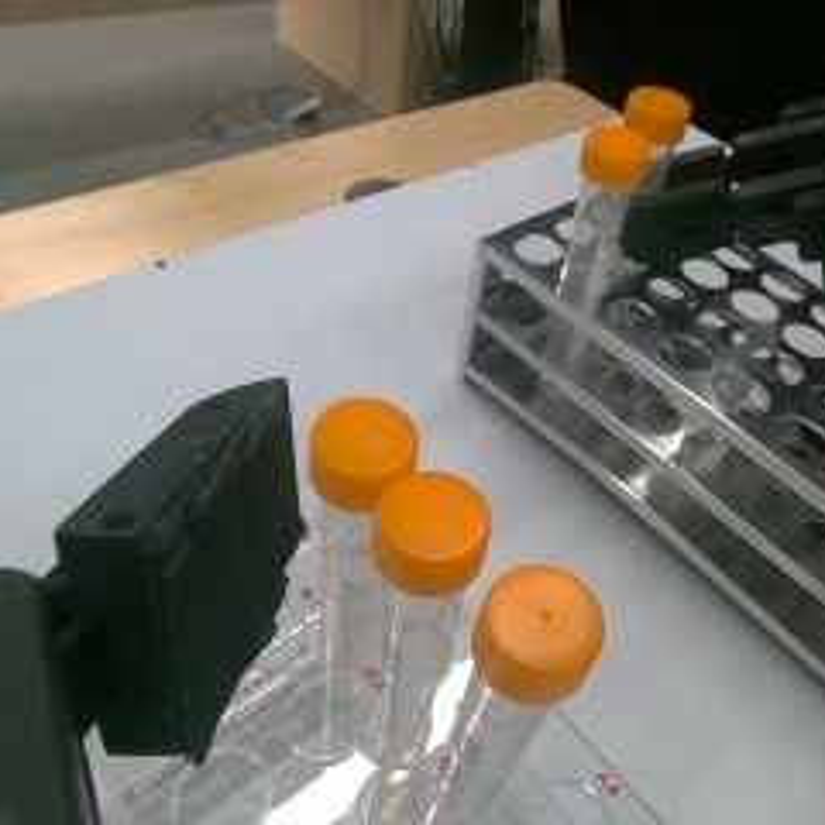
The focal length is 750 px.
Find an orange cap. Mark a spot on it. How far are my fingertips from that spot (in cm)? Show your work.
Where the fingertips would meet: pixel (570, 425), depth ≈ 11.2 cm
Orange cap: pixel (537, 641), depth ≈ 11.8 cm
Forward = object depth - fingertip depth = 11.8 - 11.2 = 0.6 cm
Right of the fingertips ≈ -0.5 cm
Down from the fingertips ≈ 3.4 cm
Total distance = √(forward² + right² + down²) = √(0.6² + (-0.5)² + 3.4²) = 3.5 cm
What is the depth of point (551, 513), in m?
0.290
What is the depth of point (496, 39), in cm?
144.7
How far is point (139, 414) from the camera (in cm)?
28.7
